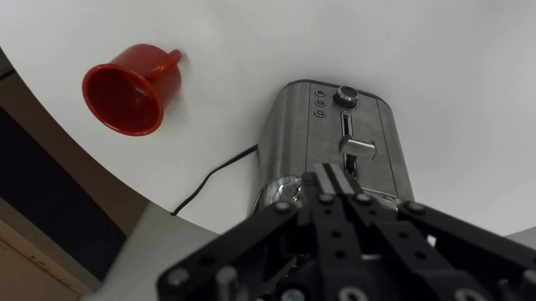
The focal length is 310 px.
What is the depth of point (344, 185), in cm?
14.4
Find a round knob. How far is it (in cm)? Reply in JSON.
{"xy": [346, 95], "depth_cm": 33.8}
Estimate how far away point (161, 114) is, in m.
0.35
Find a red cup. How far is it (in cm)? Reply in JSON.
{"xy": [131, 86], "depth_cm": 40.2}
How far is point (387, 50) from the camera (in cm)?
35.3
